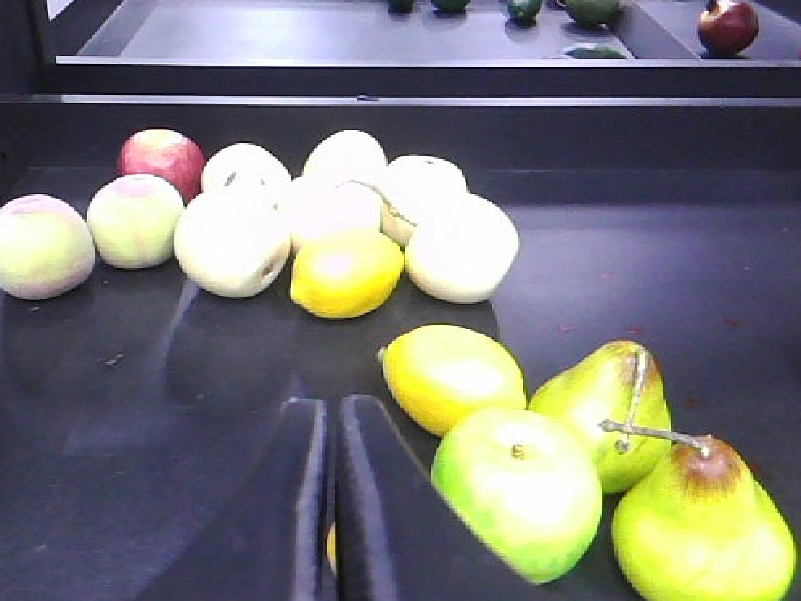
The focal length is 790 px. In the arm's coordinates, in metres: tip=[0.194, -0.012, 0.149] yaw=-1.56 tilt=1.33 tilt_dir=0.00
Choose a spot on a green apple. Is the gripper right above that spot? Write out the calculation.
Green apple: at (518, 490)
Spot straight below the gripper: below the image
Offset right in the image ≈ 0.101 m
Offset up in the image ≈ 0.156 m
Image right, in the arm's axes = (cos(yaw), sin(yaw)) = (cos(-1.56), sin(-1.56)) = (0.011, -1.000)
Image up, in the arm's axes = (-sin(yaw), cos(yaw)) = (1.000, 0.011)
Move = offset right · image right + offset up · image up = 0.101 · (0.011, -1.000) + 0.156 · (1.000, 0.011) = (0.157, -0.099) m
Goal = tip + move = (0.194, -0.012) + (0.157, -0.099) = (0.351, -0.111) m
Distance to move = √(0.157² + (-0.099)²) = 0.186 m
Lined up (within 0.02 m)? 0.186 ≥ 0.02, so no
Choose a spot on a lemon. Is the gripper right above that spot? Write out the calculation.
Lemon: at (346, 273)
Spot straight below the gripper: below the image
Offset right in the image ≈ 0.032 m
Offset up in the image ≈ 0.373 m
Image right, in the arm's axes = (cos(yaw), sin(yaw)) = (cos(-1.56), sin(-1.56)) = (0.011, -1.000)
Image up, in the arm's axes = (-sin(yaw), cos(yaw)) = (1.000, 0.011)
Move = offset right · image right + offset up · image up = 0.032 · (0.011, -1.000) + 0.373 · (1.000, 0.011) = (0.373, -0.028) m
Goal = tip + move = (0.194, -0.012) + (0.373, -0.028) = (0.567, -0.040) m
Distance to move = √(0.373² + (-0.028)²) = 0.374 m
Lined up (within 0.02 m)? 0.374 ≥ 0.02, so no
